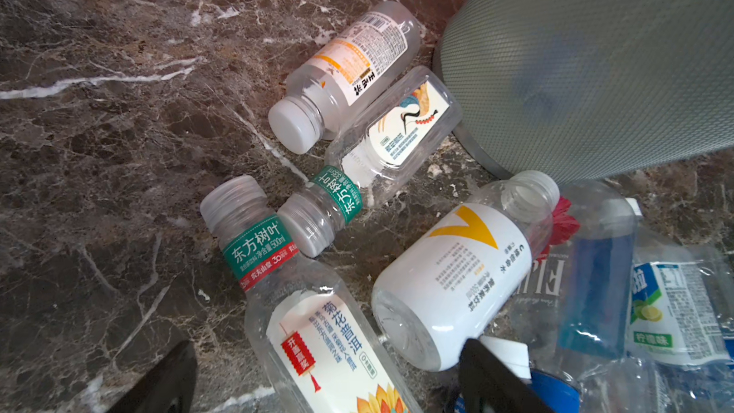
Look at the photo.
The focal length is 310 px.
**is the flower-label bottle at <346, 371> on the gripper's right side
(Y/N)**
Y.

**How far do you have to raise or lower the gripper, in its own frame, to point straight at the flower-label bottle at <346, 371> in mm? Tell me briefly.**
Nudge it 66 mm down.

